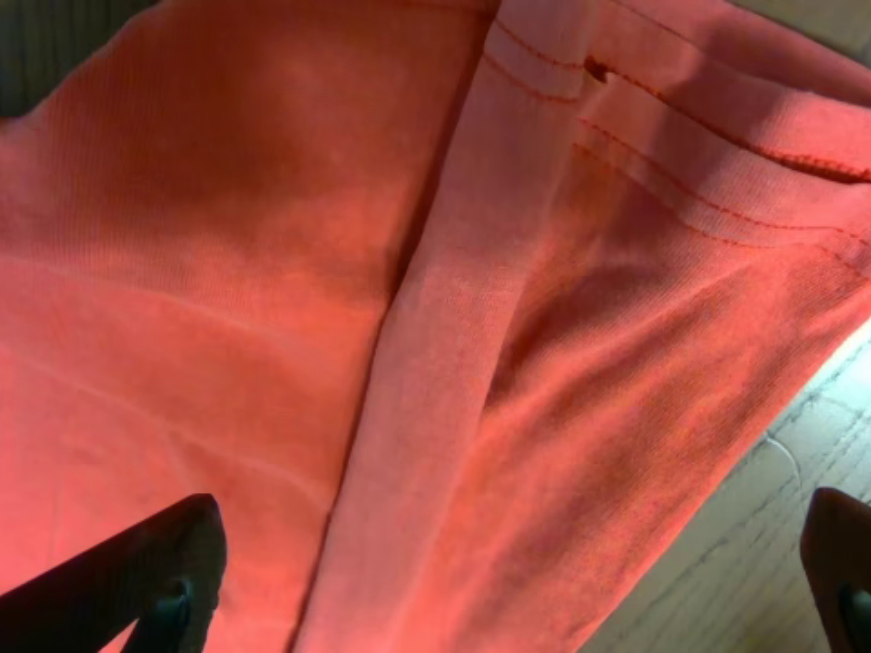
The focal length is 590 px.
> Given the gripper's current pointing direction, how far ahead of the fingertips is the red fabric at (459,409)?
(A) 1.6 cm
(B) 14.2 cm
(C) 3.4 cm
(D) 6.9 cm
(D)
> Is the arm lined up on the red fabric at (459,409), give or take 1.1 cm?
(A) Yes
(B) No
(B)
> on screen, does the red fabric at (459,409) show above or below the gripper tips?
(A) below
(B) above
(B)
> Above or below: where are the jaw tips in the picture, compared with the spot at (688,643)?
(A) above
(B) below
(A)
